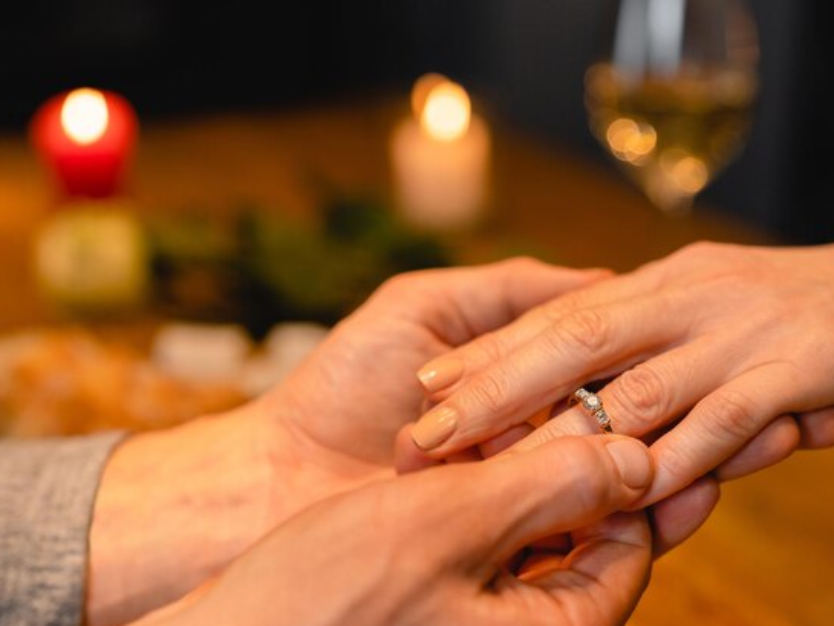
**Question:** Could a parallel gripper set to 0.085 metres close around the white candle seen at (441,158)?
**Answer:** Yes

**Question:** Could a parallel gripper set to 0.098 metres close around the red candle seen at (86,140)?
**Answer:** Yes

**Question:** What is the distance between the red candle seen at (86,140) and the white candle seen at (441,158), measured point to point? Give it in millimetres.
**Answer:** 169

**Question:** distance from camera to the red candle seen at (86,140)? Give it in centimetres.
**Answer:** 91.2

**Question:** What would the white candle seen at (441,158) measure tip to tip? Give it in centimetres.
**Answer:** 7.2

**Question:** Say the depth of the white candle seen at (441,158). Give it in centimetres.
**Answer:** 91.3

